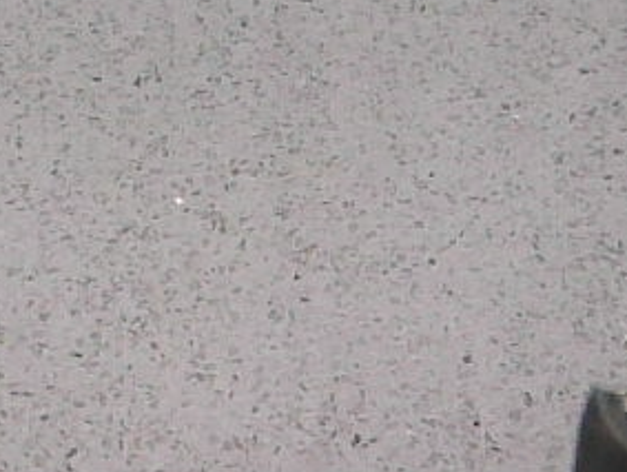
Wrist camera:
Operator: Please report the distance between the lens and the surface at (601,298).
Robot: That's 324 millimetres.
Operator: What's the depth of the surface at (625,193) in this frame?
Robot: Depth: 345 millimetres.
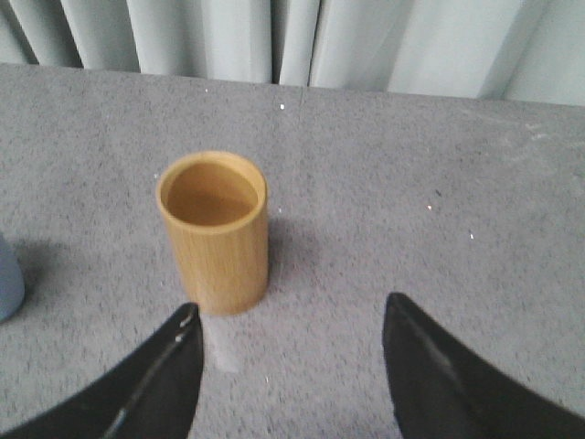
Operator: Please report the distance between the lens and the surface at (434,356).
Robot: That's 82 millimetres.
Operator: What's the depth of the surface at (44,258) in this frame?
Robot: Depth: 436 millimetres.
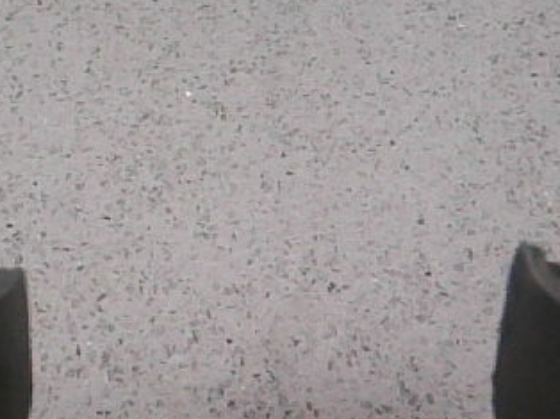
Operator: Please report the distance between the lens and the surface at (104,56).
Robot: That's 342 millimetres.
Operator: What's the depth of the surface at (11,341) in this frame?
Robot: Depth: 108 millimetres.
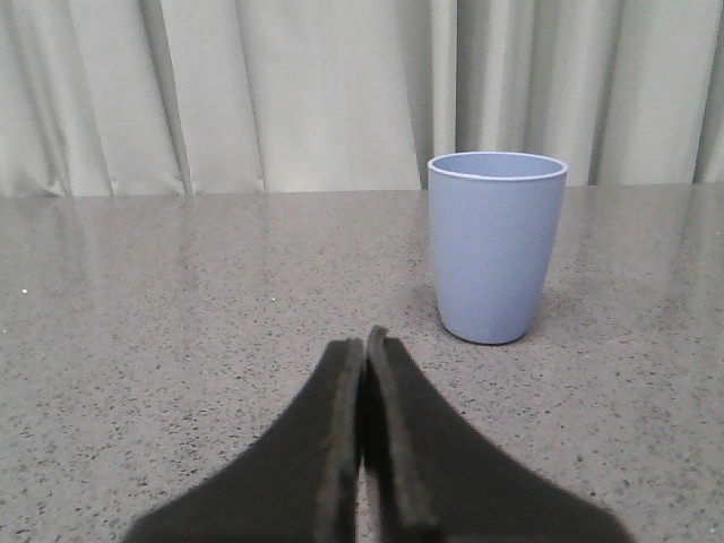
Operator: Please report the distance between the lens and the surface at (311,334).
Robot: That's 348 millimetres.
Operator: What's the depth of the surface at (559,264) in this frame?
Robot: Depth: 458 millimetres.
